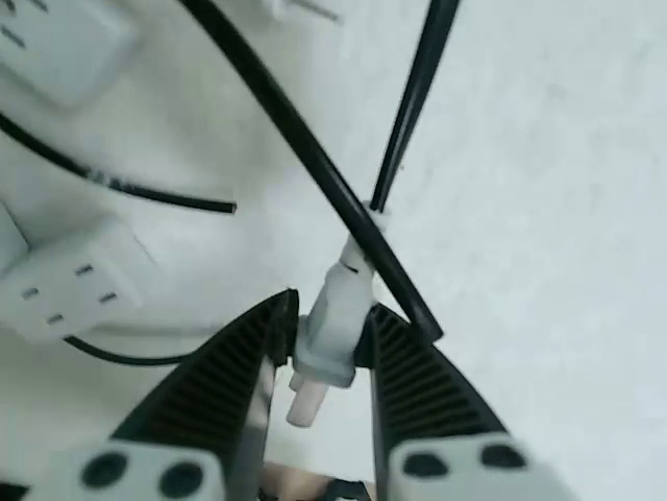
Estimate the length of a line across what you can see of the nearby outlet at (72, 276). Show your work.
Actual size ≈ 3.1 cm
Endpoints: (56, 240), (94, 325)
Size in the image = sqrt((94 - 56)^2 + (325 - 240)^2) = 93 px
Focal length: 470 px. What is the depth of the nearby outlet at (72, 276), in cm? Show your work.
Depth = focal length * actual size / size in the image = 470 * 3.1 / 93 = 15.7 cm
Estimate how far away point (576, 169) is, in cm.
14.8
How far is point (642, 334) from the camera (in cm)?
17.7
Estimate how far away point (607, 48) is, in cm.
13.1
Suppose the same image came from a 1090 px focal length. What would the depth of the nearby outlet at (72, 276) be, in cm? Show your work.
Depth = focal length * actual size / size in the image = 1090 * 3.1 / 93 = 36.3 cm
